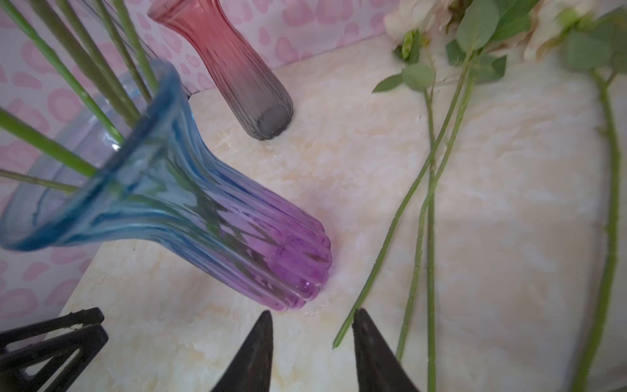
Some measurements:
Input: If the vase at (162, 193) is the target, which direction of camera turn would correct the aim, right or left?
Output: left
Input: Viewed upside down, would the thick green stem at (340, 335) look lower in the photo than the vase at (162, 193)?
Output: no
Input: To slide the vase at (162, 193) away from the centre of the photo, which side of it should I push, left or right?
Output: right
